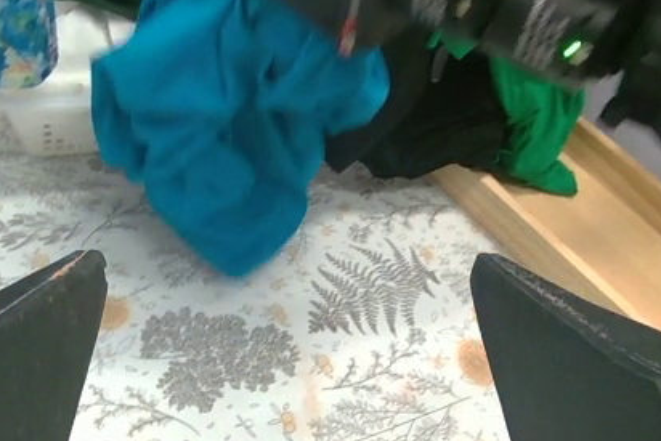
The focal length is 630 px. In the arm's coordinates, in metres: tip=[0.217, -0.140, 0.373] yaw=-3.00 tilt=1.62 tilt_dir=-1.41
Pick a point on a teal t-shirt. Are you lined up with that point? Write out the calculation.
Teal t-shirt: pixel (228, 122)
Where the gripper would land if lowered vertically: below the image
Offset right in the image ≈ 0.008 m
Offset up in the image ≈ 0.242 m
Image right, in the arm's axes = (cos(yaw), sin(yaw)) = (cos(-3.00), sin(-3.00)) = (-0.990, -0.141)
Image up, in the arm's axes = (-sin(yaw), cos(yaw)) = (0.141, -0.990)
Move = offset right * image right + offset up * image up = 0.008 * (-0.990, -0.141) + 0.242 * (0.141, -0.990) = (0.026, -0.241) m
New position = tip + move = (0.217, -0.140) + (0.026, -0.241) = (0.243, -0.381) m
Length of the move = sqrt(0.026^2 + (-0.241)^2) = 0.242 m
Lined up (within 0.02 m)? 0.242 >= 0.02, so no
